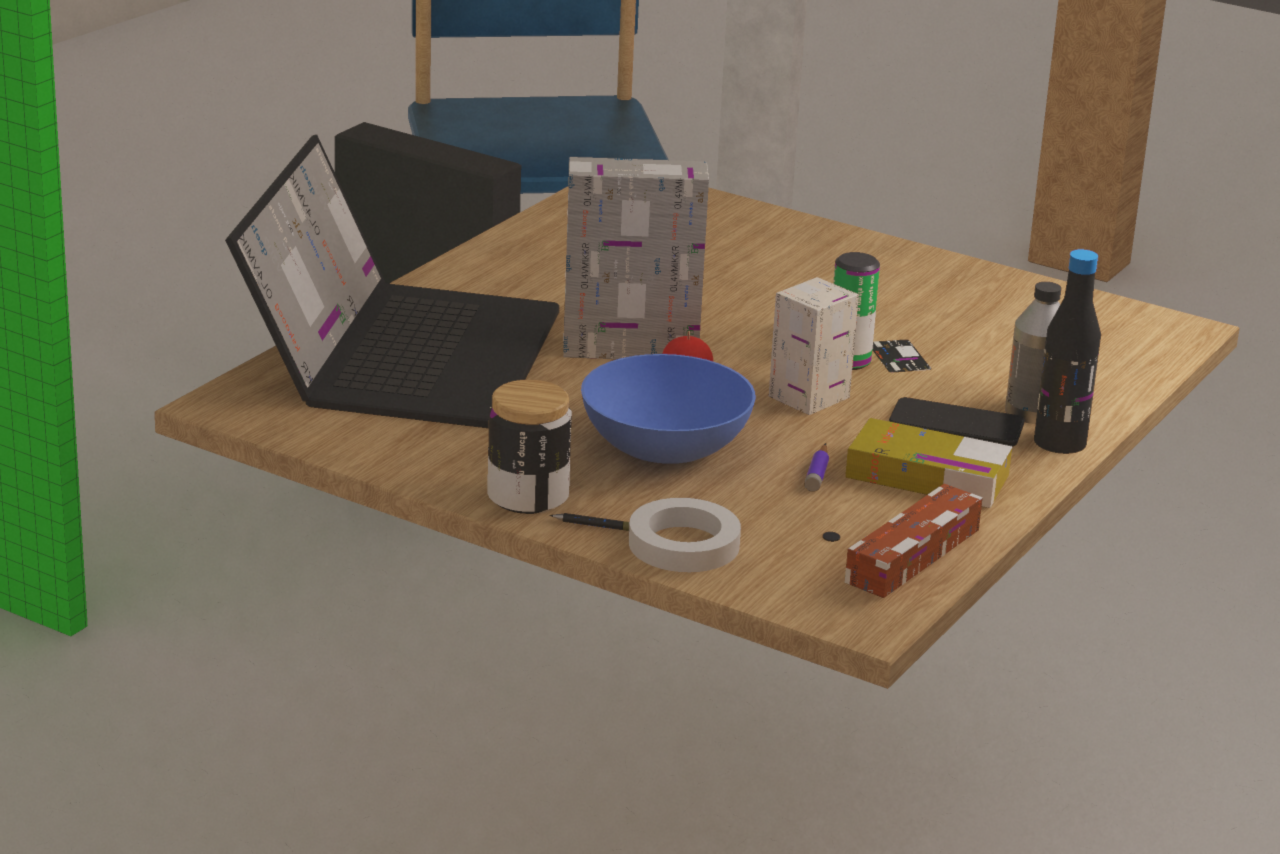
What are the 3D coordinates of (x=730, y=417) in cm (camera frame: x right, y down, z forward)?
(10.2, -1.1, 297.6)

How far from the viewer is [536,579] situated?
4.29 m

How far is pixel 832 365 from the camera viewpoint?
3.05 meters

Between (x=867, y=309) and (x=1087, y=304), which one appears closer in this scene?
(x=1087, y=304)

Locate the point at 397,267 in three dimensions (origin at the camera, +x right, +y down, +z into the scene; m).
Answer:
(-0.399, -0.263, 4.360)

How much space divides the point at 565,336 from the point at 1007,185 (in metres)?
2.97

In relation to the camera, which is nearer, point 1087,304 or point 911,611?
point 911,611

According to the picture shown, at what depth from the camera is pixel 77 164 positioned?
5.81 m

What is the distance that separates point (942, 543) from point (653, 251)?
560 mm

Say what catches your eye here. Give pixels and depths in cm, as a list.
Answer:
- card (899, 356): 320.0 cm
- pen (593, 521): 278.7 cm

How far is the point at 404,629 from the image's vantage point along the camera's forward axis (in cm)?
413.0

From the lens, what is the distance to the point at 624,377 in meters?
3.01

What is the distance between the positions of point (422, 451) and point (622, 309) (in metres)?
0.34

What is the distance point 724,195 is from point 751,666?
32.03 inches

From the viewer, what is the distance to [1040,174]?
17.888 feet

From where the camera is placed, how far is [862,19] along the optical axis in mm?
6958

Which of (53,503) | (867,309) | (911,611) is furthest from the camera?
(53,503)

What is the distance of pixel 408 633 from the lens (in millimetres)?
4120
